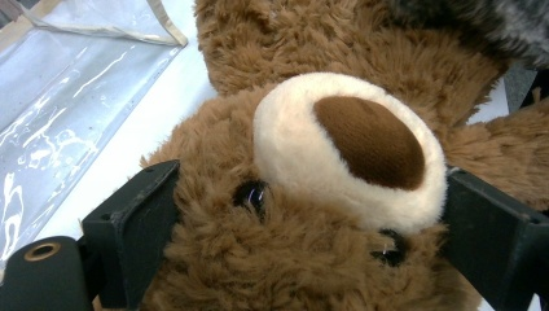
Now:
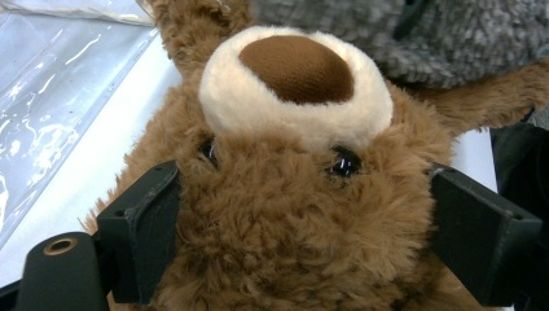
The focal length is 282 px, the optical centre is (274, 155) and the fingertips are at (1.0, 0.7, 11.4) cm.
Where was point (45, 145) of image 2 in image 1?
[65, 159]
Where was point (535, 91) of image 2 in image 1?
out of view
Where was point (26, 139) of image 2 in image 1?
[46, 152]
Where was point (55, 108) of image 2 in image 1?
[75, 123]
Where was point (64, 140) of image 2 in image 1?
[82, 155]
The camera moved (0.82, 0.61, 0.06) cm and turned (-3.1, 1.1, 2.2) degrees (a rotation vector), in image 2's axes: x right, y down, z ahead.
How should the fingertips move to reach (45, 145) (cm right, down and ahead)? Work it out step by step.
Same point in image 1: (65, 159)
Lens distortion: small, but there's too little parallax to triangulate reliably
Depth by eye: about 22.3 cm
Right of the camera: about -18.3 cm
Down from the camera: about -0.8 cm
Offset = (right, down, depth) - fingertips = (-18.3, -0.8, 22.3) - (1.0, 0.7, 11.4) = (-19.3, -1.5, 10.9) cm
Between the fingers? no
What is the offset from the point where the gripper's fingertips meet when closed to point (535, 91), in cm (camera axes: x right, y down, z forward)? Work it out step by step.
Same point in image 1: out of view, so can't triangulate
Depth by eye: about 12.3 cm
Right of the camera = (x - centre x) * depth / focal length = (535 - 274) * 12.3 / 282 = 11.4 cm
Down from the camera = (y - centre y) * depth / focal length = (91 - 155) * 12.3 / 282 = -2.8 cm
Offset = (right, down, depth) - fingertips = (11.4, -2.8, 12.3) - (1.0, 0.7, 11.4) = (10.4, -3.5, 0.9) cm
Between the fingers? no
